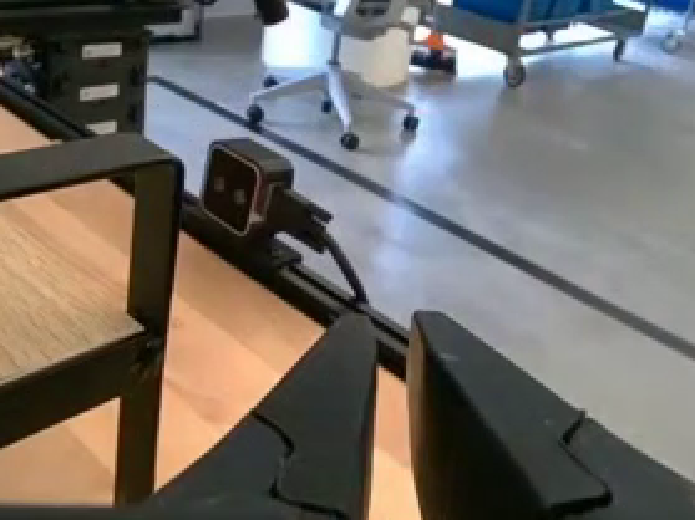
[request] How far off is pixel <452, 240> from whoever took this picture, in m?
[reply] Somewhere near 2.343 metres.
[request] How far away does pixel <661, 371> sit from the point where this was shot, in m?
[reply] Close to 1.910 metres.
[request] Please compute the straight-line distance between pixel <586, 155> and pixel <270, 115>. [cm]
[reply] Roughly 124.1 centimetres in a straight line.
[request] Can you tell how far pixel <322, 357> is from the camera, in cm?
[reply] Around 8.8 centimetres.
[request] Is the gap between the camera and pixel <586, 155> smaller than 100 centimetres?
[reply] no
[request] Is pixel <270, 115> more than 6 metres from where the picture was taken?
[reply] no
